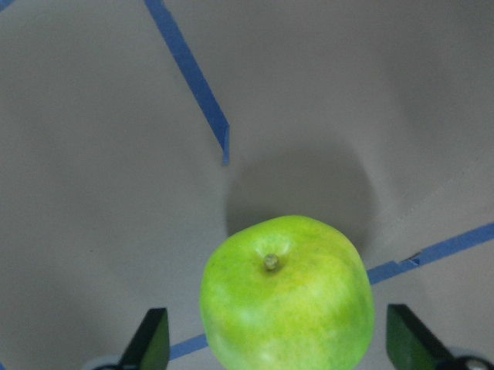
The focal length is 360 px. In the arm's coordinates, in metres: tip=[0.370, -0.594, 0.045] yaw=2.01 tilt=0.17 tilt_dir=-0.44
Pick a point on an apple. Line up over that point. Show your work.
Apple: pixel (287, 304)
Where the gripper would land: (275, 314)
Offset right in the image ≈ 0.006 m
Offset up in the image ≈ 0.010 m
Image right, in the arm's axes = (cos(yaw), sin(yaw)) = (cos(2.01), sin(2.01)) = (-0.425, 0.905)
Image up, in the arm's axes = (-sin(yaw), cos(yaw)) = (-0.905, -0.425)
Move = offset right × image right + offset up × image up = 0.006 × (-0.425, 0.905) + 0.010 × (-0.905, -0.425) = (-0.012, 0.001) m
Goal = tip + move = (0.370, -0.594) + (-0.012, 0.001) = (0.358, -0.593) m
Length of the move = √((-0.012)² + 0.001²) = 0.012 m
Lined up before the move (within 0.02 m)? 0.012 < 0.02, so yes
